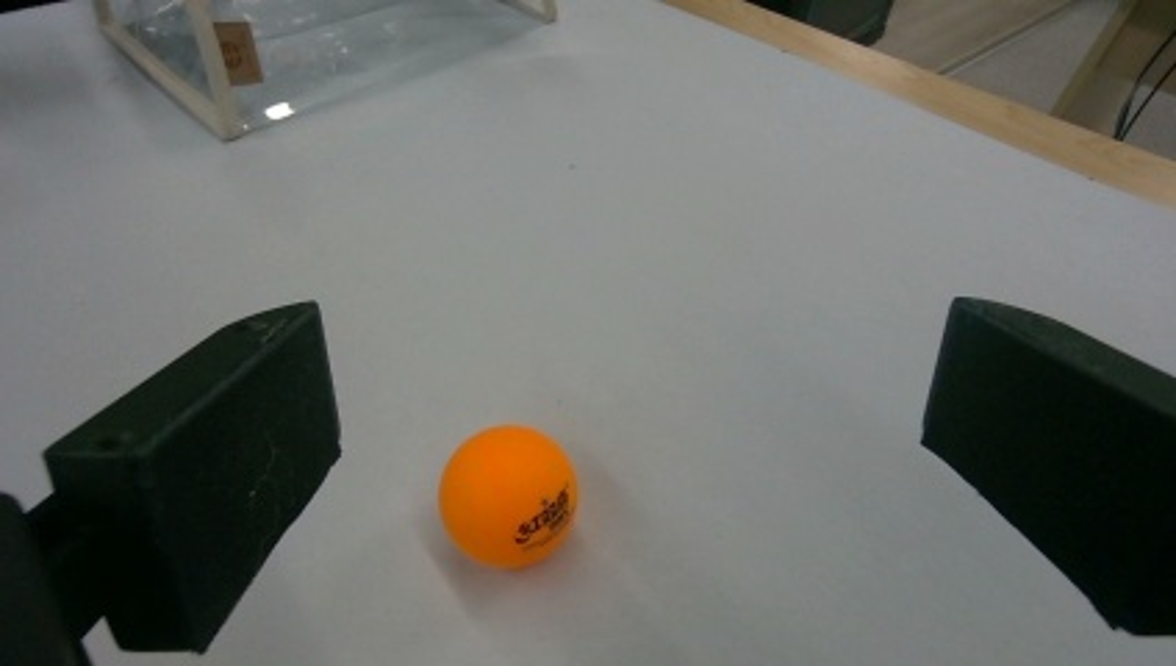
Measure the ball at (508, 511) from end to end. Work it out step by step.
Actual span: about 3.8 cm
Edges: (508, 425), (508, 567)
Span in the image = 567 - 425 = 142 px
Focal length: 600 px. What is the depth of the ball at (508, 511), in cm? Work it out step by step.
Depth = focal length * actual span / span in the image = 600 * 3.8 / 142 = 16.1 cm
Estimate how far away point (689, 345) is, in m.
0.235
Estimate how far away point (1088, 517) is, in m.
0.066
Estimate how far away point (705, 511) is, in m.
0.191
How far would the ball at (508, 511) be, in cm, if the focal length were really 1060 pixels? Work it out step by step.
Depth = focal length * actual span / span in the image = 1060 * 3.8 / 142 = 28.4 cm
